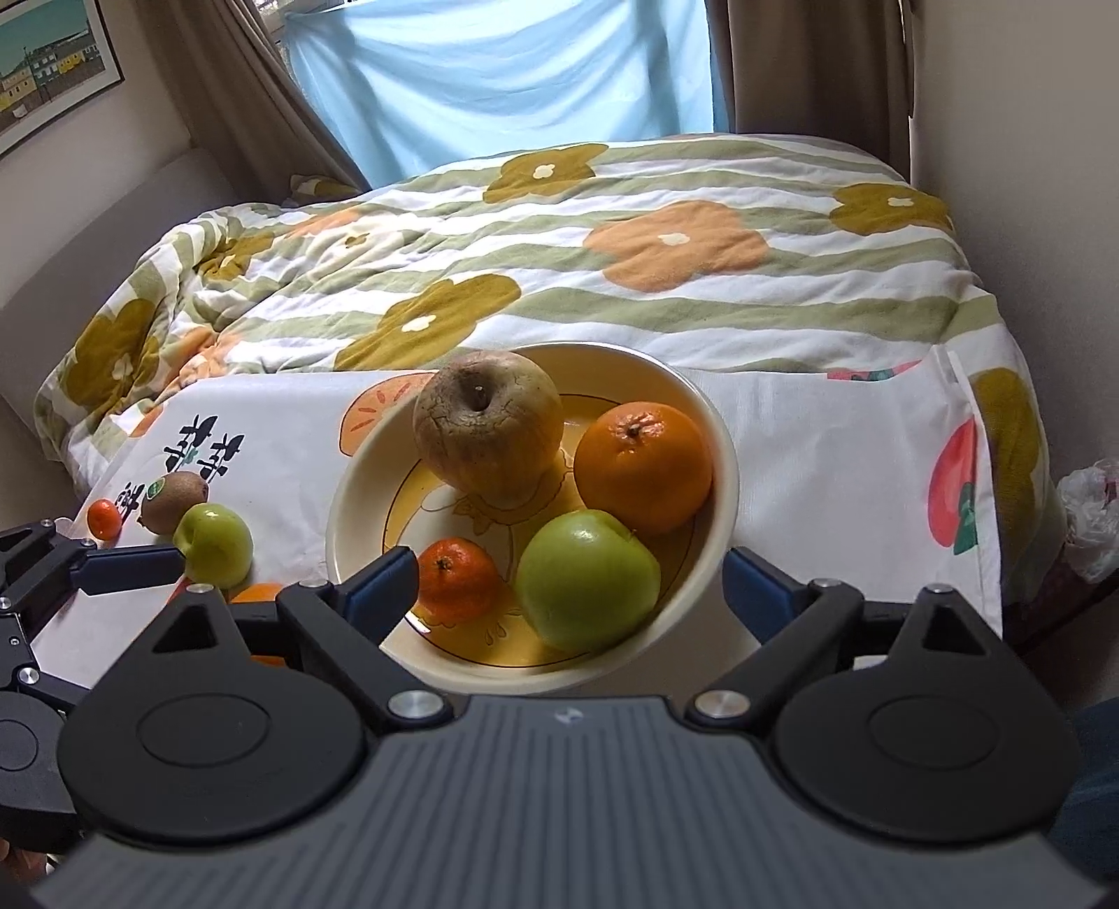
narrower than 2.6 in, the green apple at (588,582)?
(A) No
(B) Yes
B
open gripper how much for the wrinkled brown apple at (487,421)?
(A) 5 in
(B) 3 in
B
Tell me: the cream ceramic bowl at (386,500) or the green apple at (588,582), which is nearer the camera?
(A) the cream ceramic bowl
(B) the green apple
B
